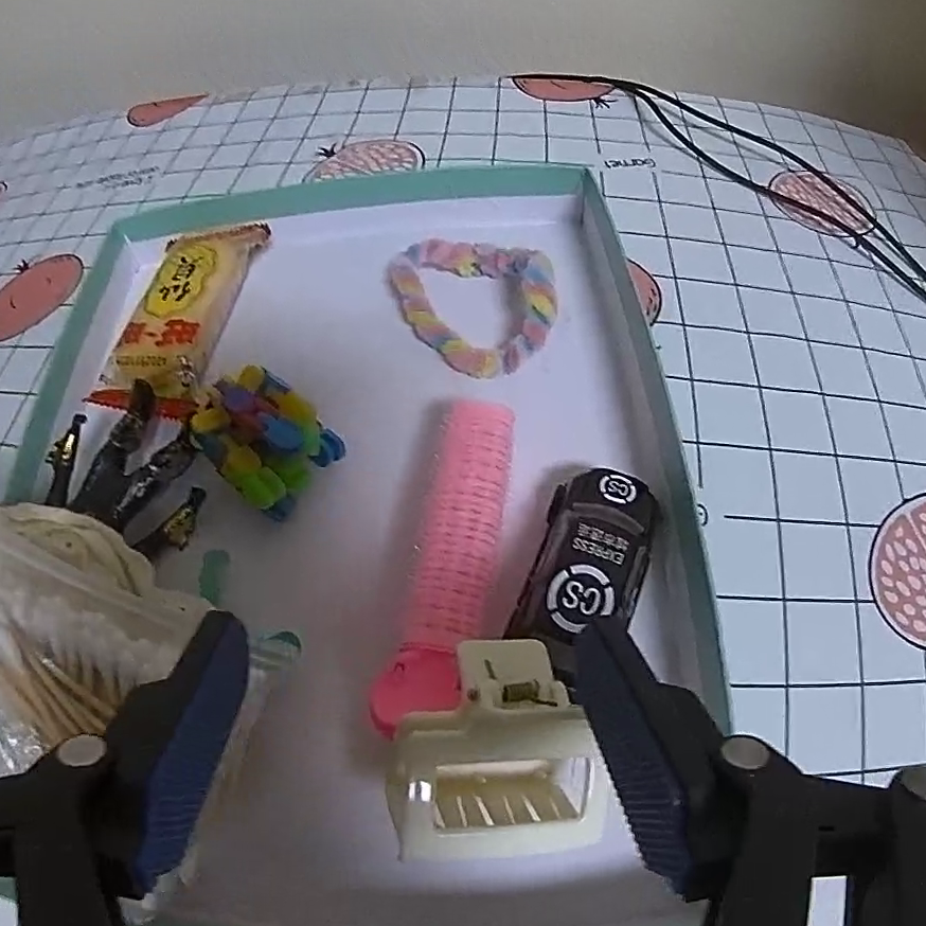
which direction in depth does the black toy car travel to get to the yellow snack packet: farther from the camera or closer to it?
farther

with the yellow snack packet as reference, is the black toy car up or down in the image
down

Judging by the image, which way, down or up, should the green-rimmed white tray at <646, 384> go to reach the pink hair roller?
down

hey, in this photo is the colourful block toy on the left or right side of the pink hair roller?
left

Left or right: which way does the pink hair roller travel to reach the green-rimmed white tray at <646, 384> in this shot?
right

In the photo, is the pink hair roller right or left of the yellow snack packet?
right

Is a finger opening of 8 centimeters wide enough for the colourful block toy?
yes

